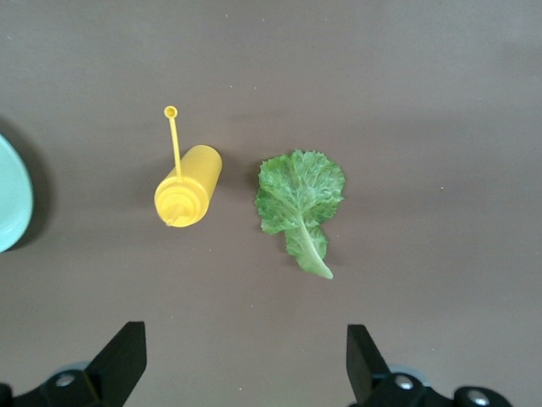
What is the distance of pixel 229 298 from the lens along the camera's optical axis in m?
0.504

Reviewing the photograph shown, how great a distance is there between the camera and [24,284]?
485 millimetres

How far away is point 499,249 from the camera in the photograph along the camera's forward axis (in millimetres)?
491

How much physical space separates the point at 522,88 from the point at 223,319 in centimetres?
50.1

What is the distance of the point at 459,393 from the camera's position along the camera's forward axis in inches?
3.83

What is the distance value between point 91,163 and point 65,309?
233 mm

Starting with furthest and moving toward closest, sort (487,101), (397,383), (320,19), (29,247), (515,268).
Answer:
(515,268) > (29,247) > (487,101) > (320,19) > (397,383)

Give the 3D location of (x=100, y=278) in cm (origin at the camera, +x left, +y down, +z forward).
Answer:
(24.2, 10.7, 48.5)

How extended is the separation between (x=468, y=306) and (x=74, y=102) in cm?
61.8

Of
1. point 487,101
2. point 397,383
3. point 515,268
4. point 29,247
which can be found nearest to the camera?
point 397,383

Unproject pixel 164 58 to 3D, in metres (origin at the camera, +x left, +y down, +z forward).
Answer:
(0.121, -0.164, 0.389)

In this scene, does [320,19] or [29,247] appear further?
[29,247]

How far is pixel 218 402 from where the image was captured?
577mm

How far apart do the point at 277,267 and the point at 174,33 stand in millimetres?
322

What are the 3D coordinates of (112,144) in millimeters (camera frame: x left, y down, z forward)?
(195, -72, 420)

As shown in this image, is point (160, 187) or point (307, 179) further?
point (307, 179)

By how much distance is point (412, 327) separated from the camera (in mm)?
535

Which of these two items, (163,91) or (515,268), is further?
(515,268)

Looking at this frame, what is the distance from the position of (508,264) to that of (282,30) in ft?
1.498

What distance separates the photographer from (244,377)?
560 millimetres

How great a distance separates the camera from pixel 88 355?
20.95 inches

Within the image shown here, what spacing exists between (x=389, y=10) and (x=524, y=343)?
556mm

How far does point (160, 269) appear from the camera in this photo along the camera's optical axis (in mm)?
484
